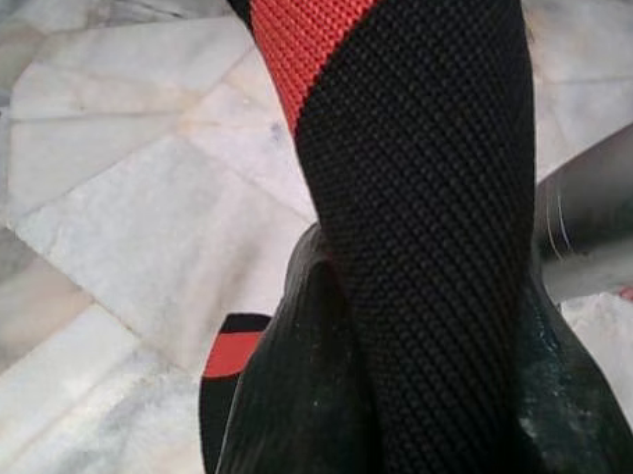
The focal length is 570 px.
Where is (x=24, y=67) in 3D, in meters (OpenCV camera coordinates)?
(-0.608, -0.356, 1.200)

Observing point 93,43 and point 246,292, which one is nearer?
point 246,292

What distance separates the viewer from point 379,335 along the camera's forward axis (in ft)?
0.19

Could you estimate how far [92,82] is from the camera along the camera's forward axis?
3.822 feet

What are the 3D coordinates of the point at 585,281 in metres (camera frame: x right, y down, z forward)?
(0.187, 0.031, 0.380)

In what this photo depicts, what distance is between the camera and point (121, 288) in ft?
3.17

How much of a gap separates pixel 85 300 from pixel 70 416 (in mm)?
181

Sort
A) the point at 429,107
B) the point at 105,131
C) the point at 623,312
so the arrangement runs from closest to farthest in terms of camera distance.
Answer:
the point at 429,107 → the point at 623,312 → the point at 105,131

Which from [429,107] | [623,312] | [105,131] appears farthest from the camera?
[105,131]

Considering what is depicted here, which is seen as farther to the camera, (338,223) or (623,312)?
(623,312)

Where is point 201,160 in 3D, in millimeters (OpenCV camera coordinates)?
(-213, -143, 1060)

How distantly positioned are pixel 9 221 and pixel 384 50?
1.13 m

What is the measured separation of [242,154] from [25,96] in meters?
0.48

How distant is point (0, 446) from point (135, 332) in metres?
0.24

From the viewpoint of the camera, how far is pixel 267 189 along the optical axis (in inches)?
40.18

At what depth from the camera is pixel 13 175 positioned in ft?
3.55

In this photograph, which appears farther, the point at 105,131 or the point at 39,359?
the point at 105,131

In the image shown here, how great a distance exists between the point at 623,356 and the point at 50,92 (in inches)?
46.52

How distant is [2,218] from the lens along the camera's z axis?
1045mm

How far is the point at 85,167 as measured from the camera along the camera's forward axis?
1.07m

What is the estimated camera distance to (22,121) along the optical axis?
3.725 ft

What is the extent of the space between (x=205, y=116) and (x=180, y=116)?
0.05 metres

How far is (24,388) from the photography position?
91.1cm
